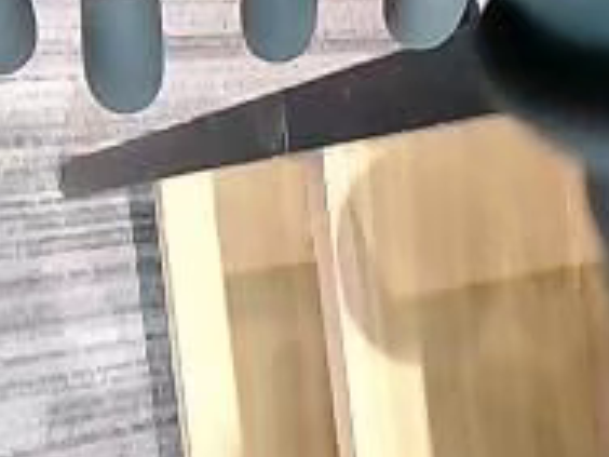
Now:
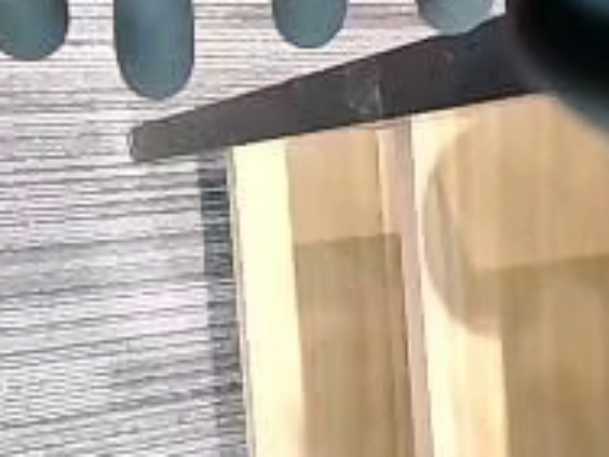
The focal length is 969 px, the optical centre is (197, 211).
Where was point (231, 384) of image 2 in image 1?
[171, 416]
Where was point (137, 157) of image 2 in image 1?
[66, 192]
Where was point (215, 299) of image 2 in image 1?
[151, 332]
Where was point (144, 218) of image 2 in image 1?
[76, 253]
